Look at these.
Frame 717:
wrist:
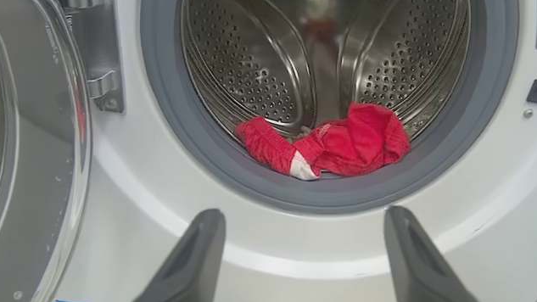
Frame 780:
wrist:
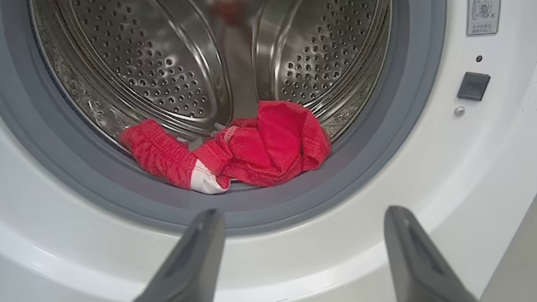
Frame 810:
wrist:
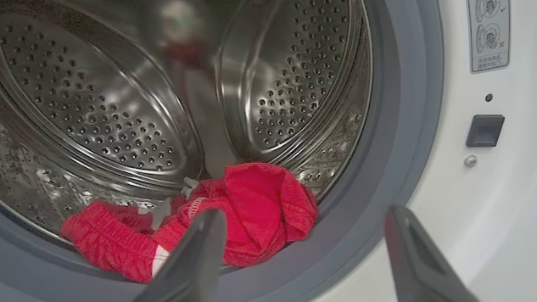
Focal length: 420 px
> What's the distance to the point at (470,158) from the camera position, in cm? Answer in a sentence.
Along the camera's viewing axis, the point at (470,158) is 25.6 centimeters out.
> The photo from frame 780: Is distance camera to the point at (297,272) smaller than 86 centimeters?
yes
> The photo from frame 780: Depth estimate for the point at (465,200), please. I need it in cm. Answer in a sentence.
The image puts the point at (465,200) at a depth of 35.0 centimeters.
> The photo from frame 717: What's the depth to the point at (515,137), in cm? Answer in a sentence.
The distance between the lens and the point at (515,137) is 37.6 centimeters.
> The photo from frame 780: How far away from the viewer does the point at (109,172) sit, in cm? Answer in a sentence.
The depth at the point at (109,172) is 35.7 centimeters.
